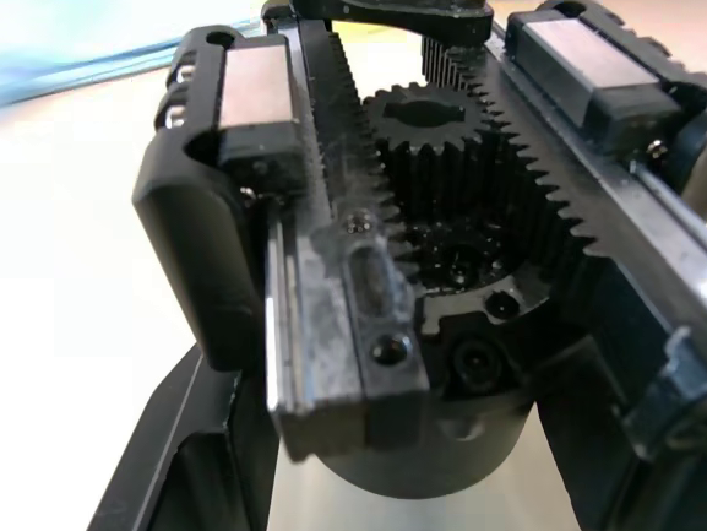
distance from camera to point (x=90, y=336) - 133 millimetres.
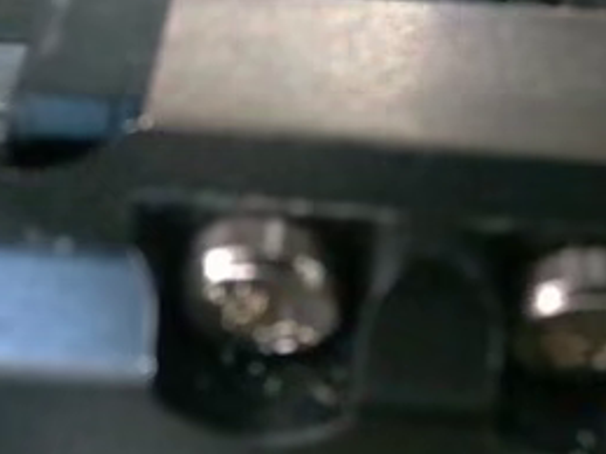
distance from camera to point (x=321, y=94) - 38 millimetres.
